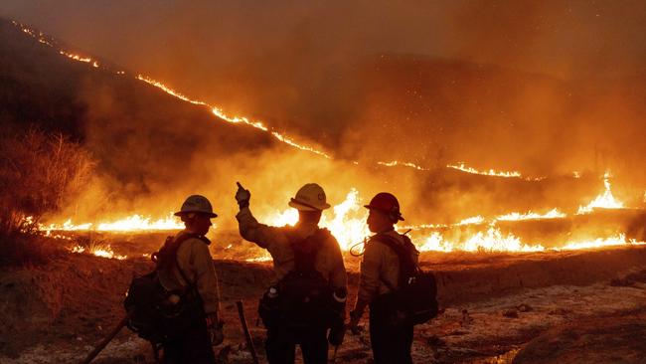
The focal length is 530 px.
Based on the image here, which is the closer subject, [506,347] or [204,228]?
[204,228]

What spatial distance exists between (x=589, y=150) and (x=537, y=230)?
1160 inches

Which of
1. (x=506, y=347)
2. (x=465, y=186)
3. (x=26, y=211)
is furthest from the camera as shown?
(x=465, y=186)

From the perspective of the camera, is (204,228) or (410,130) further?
(410,130)

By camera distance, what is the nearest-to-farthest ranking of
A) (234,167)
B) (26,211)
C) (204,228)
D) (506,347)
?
(204,228) < (506,347) < (26,211) < (234,167)

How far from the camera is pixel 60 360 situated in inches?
307

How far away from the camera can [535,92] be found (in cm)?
7225

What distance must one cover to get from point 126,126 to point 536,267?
27.6m

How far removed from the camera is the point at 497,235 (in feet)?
82.1

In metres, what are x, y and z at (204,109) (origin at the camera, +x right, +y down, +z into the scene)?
(-9.39, -5.70, 41.66)

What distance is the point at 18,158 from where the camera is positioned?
14.3 metres

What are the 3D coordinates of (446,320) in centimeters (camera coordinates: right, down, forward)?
(245, 275, 1044)

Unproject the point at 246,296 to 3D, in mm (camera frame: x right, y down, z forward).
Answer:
(-1741, 2629, 12070)

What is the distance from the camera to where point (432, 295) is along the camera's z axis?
466cm

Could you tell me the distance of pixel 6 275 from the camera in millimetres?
9094

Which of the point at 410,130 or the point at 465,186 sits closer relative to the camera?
the point at 465,186

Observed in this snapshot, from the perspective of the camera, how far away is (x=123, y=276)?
36.3 ft

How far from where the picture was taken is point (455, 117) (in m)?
63.6

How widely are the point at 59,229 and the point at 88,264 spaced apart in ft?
27.8

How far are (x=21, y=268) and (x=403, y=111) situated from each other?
58.9 metres

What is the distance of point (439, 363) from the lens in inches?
308

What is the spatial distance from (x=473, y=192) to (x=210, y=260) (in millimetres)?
37977

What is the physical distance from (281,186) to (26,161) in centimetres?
1692
